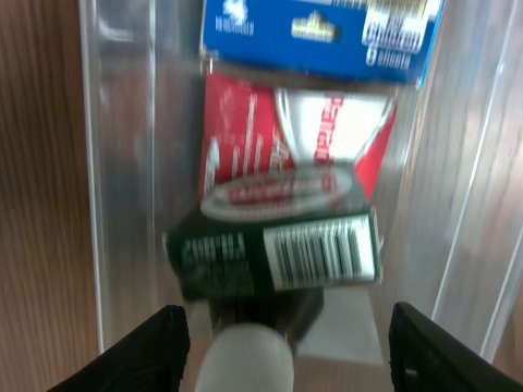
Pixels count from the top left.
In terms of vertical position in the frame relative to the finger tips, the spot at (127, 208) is further up.
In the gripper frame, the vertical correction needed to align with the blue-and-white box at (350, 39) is 66 mm up.
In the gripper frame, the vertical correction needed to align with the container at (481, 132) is 21 mm up.
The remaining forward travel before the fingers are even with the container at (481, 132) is 113 mm.
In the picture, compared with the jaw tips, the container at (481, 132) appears higher.
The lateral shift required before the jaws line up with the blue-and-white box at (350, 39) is 31 mm to the right.
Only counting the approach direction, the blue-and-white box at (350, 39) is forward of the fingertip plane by 95 mm.
